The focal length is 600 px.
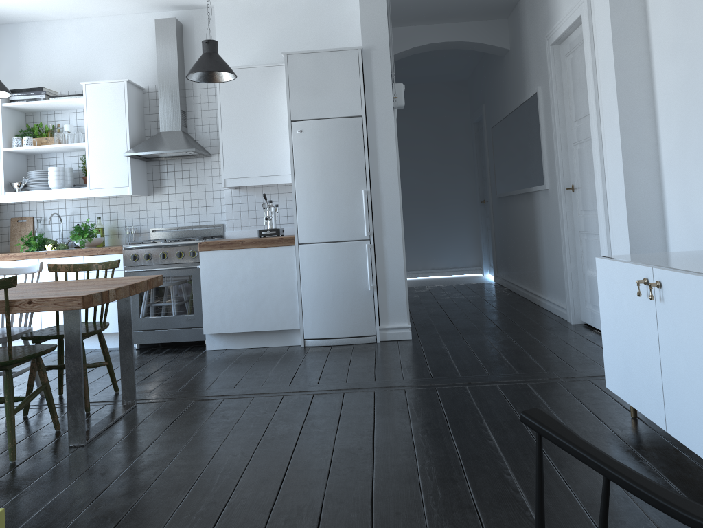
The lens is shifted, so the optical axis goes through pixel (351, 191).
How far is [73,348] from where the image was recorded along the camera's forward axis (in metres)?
2.87

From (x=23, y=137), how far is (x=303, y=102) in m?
2.68

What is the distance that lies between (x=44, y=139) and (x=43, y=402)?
2.85m

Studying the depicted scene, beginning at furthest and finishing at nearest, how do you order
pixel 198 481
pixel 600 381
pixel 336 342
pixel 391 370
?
1. pixel 336 342
2. pixel 391 370
3. pixel 600 381
4. pixel 198 481

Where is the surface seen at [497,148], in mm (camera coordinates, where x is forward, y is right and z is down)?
(7645, 1845, -543)

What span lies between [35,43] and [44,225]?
1.77 m

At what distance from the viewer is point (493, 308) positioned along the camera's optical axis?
20.0 ft

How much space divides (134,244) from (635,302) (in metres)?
4.01

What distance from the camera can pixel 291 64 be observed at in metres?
4.91

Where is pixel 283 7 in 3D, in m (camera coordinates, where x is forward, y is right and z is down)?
(5.65, -0.63, -1.72)

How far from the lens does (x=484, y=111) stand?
839 cm

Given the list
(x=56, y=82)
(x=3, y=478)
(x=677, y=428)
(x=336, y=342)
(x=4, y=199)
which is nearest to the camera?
(x=677, y=428)

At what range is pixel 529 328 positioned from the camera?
16.3 feet

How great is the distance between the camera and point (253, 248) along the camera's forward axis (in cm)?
486

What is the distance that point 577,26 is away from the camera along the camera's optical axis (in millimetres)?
4637

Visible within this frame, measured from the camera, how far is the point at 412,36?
22.2 feet

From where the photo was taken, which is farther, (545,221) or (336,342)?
(545,221)

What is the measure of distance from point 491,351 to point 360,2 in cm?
292

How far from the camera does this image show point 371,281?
480 cm

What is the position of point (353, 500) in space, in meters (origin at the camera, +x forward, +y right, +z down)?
(2.13, 0.01, 1.08)

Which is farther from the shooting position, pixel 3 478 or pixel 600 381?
pixel 600 381

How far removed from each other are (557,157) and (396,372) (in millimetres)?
2416
